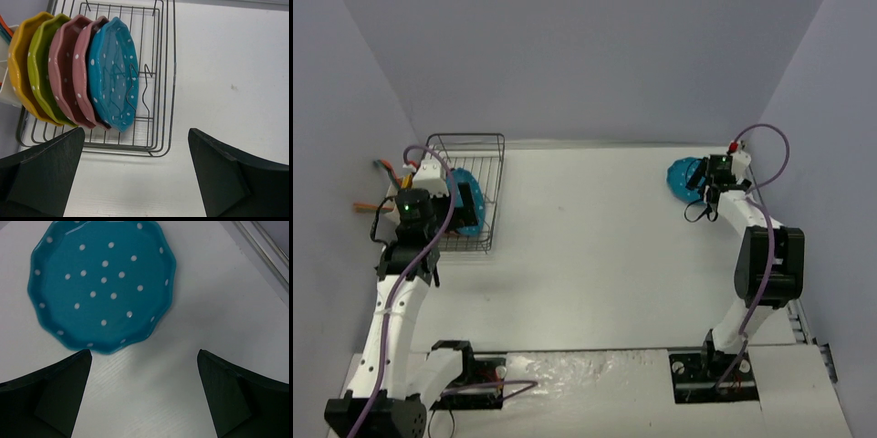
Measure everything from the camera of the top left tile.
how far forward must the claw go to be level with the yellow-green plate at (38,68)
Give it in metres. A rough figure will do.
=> 0.11 metres
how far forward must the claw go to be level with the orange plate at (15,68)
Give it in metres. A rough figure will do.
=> 0.11 metres
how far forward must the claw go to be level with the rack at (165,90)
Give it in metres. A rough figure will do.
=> 0.21 metres
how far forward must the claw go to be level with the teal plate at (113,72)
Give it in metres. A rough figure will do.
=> 0.16 metres
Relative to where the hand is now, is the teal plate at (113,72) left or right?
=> Left
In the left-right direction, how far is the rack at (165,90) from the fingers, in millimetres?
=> 56 millimetres to the right
